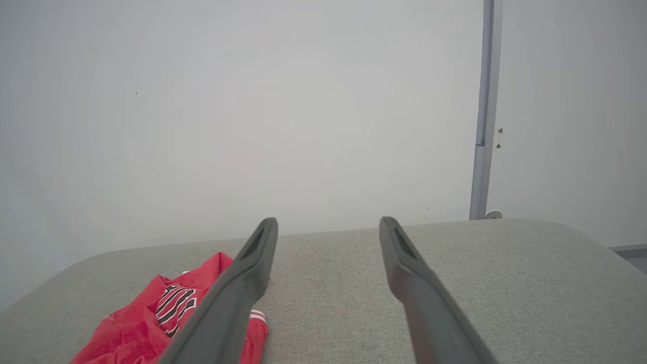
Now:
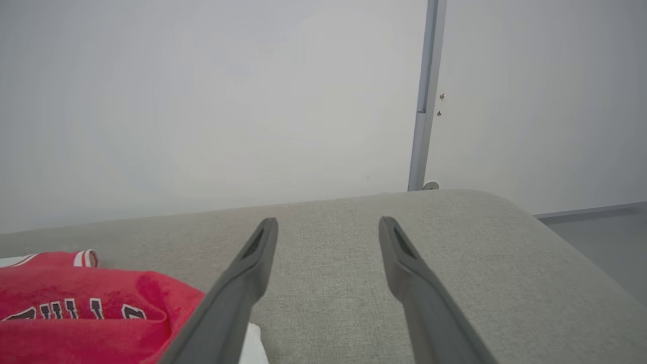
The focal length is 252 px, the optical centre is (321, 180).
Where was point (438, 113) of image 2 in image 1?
[498, 145]
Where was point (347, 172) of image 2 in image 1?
[407, 201]
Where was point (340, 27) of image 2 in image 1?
[400, 77]
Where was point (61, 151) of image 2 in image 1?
[175, 182]
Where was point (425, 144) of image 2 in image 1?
[486, 174]
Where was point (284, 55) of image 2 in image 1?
[353, 103]
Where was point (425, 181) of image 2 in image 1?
[488, 210]
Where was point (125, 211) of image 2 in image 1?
[216, 231]
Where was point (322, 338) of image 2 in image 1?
[400, 338]
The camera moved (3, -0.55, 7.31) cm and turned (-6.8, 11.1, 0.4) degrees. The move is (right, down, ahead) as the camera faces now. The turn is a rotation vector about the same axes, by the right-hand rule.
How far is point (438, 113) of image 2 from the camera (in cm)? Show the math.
Match in image 1: (498, 145)
Lens distortion: small
Corrected for the turn = (498, 145) rotated by (6.8, -11.1, -0.4) degrees = (436, 118)
Parallax in y = 118 - 113 = 5 px, too small to triangulate
Estimated depth ≈ 58.8 cm
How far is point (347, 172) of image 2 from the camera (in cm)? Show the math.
Match in image 1: (407, 201)
Lens distortion: small
Corrected for the turn = (407, 201) rotated by (6.8, -11.1, -0.4) degrees = (355, 170)
Parallax in x = 355 - 347 = 8 px, too small to triangulate
Estimated depth ≈ 59.5 cm
